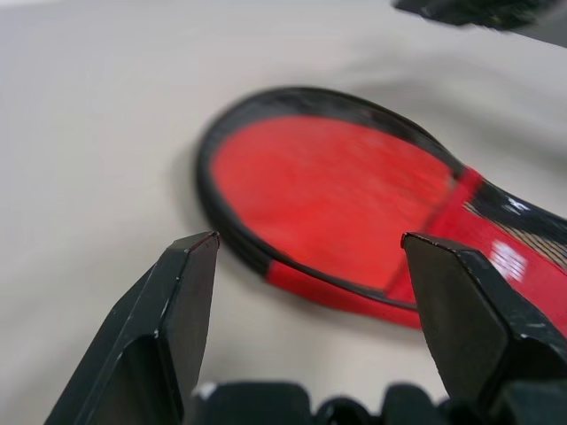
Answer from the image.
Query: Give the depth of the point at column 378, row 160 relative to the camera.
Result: 24.1 cm
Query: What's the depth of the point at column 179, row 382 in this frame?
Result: 6.5 cm
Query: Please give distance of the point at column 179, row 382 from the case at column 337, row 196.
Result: 15.9 cm
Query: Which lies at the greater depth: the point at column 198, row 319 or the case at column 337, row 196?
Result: The case at column 337, row 196
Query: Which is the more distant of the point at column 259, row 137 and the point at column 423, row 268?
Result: The point at column 259, row 137
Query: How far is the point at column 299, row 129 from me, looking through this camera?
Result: 24.7 cm
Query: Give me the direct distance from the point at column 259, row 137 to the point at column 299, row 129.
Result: 3.3 cm
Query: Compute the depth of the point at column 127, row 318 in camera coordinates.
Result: 6.4 cm
